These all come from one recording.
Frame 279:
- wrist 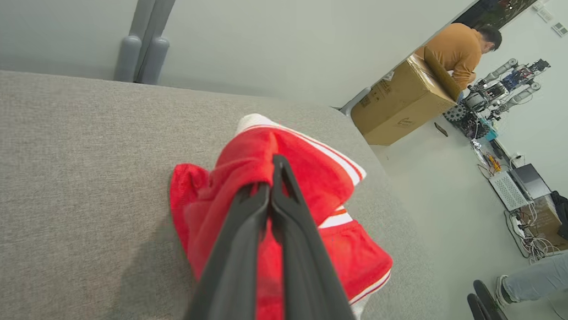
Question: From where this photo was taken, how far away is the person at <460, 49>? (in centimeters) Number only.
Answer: 161

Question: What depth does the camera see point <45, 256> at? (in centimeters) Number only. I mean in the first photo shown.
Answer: 17

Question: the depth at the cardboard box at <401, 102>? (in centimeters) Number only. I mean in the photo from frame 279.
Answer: 105

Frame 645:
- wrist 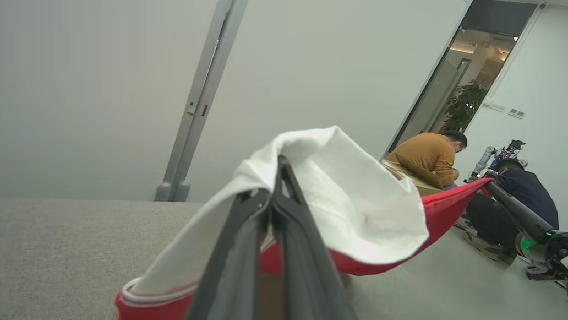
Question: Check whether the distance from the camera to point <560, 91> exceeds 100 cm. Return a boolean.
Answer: true

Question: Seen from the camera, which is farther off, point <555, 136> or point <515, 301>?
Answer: point <555, 136>

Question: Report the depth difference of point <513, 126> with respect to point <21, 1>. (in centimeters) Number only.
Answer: 208

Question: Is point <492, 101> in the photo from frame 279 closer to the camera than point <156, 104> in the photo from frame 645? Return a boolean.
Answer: false

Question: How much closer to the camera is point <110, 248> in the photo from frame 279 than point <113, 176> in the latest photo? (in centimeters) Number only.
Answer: 41

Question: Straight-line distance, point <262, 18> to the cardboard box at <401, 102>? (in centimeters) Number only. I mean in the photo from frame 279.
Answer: 69

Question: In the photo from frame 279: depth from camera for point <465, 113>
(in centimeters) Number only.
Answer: 211

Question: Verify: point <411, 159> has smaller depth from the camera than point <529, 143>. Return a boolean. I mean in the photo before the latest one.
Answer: true

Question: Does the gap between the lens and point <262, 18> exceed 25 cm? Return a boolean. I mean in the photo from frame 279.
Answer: true

